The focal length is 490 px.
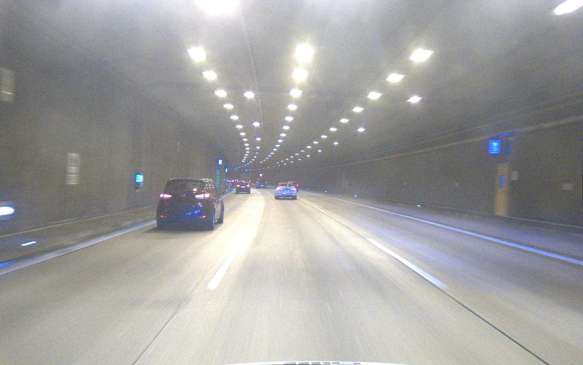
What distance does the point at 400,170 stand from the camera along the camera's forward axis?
3880 cm

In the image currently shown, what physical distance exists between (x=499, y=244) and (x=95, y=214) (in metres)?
12.6

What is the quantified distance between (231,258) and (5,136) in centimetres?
581

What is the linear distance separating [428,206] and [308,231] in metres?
16.1

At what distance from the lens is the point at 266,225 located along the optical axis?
17.3m

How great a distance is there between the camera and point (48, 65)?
12.7 meters

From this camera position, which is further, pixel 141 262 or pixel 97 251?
pixel 97 251

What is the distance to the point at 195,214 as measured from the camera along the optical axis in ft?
44.7

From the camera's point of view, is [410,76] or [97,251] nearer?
[97,251]

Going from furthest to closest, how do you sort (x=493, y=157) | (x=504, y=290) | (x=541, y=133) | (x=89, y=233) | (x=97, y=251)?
(x=493, y=157)
(x=541, y=133)
(x=89, y=233)
(x=97, y=251)
(x=504, y=290)

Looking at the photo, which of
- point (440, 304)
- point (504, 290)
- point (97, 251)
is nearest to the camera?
point (440, 304)

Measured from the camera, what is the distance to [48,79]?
42.2ft

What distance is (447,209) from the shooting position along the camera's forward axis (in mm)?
25995

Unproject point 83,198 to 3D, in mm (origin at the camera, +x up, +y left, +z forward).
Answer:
(-575, 6705, 15415)

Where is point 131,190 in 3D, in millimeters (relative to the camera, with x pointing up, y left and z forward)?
(-447, 6953, 20695)

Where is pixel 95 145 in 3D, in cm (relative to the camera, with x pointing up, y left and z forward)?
(107, 670, 1638)

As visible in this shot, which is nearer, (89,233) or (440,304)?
(440,304)

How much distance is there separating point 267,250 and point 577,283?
605 centimetres

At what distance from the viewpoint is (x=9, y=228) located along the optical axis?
11.3 meters

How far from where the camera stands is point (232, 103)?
24.1 metres

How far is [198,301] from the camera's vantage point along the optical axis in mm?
6299

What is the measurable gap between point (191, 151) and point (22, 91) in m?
24.0

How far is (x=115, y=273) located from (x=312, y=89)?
12991 millimetres
